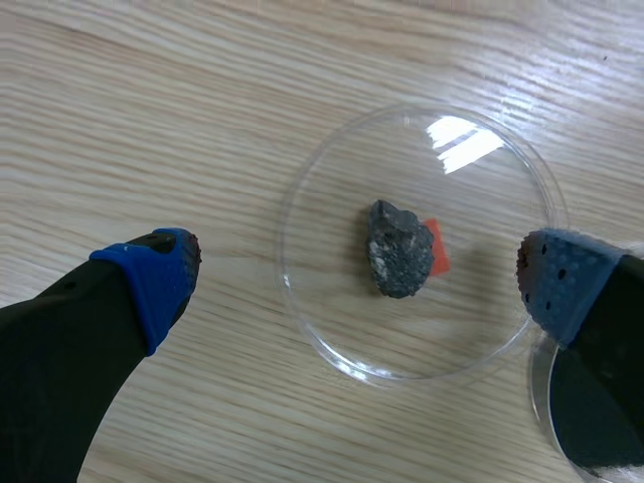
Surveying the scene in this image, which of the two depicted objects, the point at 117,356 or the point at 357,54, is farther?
the point at 357,54

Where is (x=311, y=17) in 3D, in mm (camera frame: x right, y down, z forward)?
(-5, -81, 137)

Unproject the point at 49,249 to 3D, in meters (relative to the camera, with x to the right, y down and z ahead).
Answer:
(-0.102, 0.000, 0.145)

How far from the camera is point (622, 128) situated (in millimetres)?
134

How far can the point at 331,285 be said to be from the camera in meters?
0.142

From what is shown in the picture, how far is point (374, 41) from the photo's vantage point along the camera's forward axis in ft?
0.446

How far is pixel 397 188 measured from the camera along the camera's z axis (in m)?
0.139

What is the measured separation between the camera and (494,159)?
0.448ft

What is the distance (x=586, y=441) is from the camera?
0.138m

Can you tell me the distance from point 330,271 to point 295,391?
47 mm

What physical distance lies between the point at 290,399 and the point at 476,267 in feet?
0.272

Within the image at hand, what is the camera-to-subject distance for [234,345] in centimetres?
14.5

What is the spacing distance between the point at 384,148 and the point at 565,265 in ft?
0.231

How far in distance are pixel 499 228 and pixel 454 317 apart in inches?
1.38

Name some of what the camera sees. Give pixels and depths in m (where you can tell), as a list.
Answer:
- rough dark grey mineral [399, 250]: 0.119 m
- small clear round petri dish [326, 301]

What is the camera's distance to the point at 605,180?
13.6 cm

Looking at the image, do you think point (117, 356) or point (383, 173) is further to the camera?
point (383, 173)

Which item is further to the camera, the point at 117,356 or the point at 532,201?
the point at 532,201
